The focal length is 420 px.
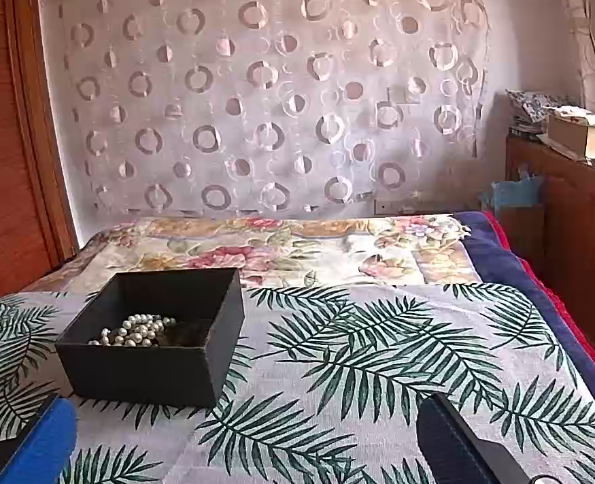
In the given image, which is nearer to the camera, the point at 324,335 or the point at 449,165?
the point at 324,335

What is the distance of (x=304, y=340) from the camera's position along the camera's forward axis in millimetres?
371

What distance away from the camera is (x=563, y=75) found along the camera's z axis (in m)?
1.894

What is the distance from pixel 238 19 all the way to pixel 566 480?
7.214ft

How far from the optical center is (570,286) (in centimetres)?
148.9

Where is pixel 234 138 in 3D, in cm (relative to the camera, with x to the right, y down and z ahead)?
(-32.2, -54.7, 214.3)

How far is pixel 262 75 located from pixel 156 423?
2007 millimetres

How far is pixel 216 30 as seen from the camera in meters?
1.940

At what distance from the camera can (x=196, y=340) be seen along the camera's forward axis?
35.2cm

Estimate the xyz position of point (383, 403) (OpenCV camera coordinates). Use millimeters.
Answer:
(65, 116, 287)

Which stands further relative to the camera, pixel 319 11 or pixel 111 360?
pixel 319 11

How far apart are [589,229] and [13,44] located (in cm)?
219.4

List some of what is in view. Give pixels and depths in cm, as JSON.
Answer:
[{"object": "box", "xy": [150, 360], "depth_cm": 27.6}]

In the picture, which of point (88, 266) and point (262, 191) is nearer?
point (88, 266)

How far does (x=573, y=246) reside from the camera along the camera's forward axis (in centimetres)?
147.4

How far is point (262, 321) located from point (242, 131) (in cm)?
186.2

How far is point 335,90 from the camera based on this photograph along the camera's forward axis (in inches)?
80.32

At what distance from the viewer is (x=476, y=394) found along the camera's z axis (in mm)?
284
